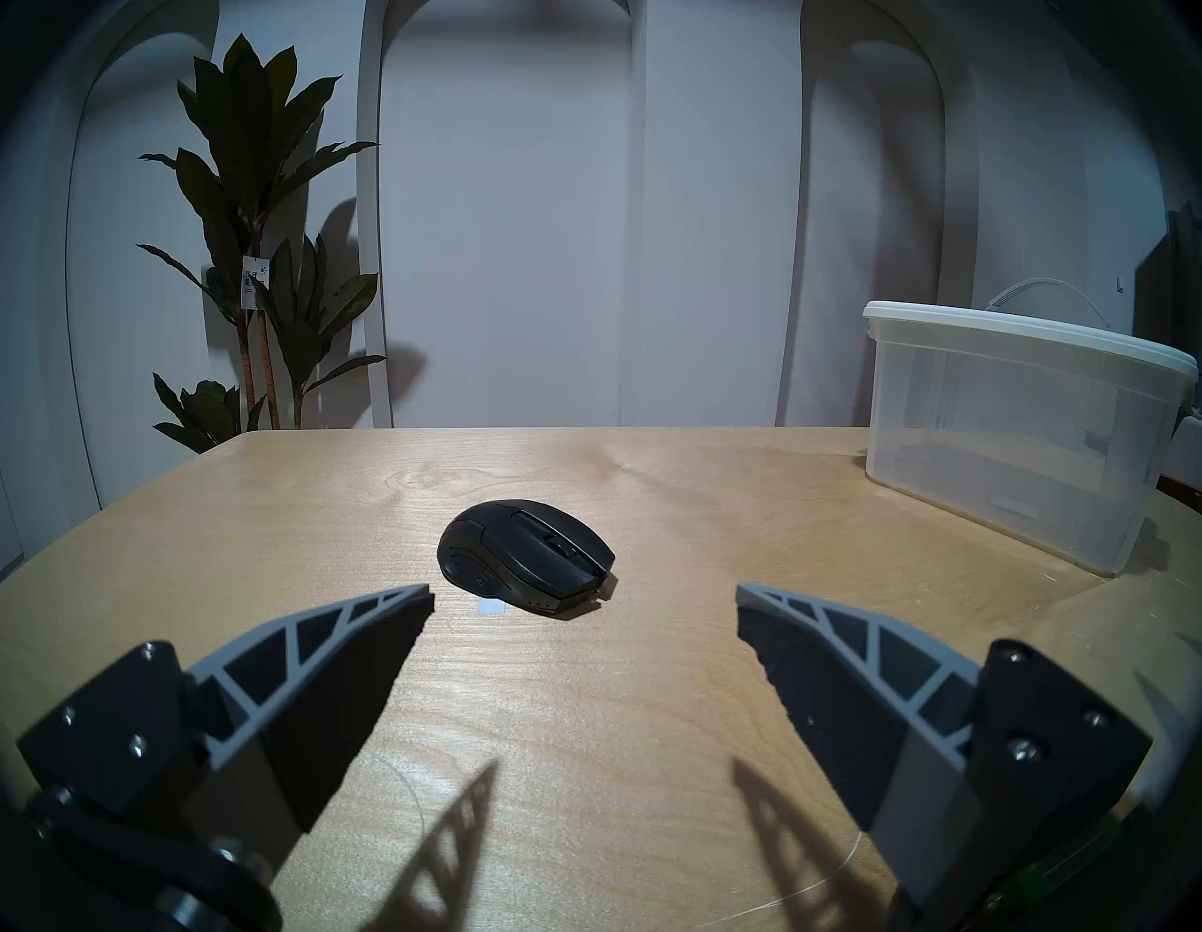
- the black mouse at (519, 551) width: 2.4 inches
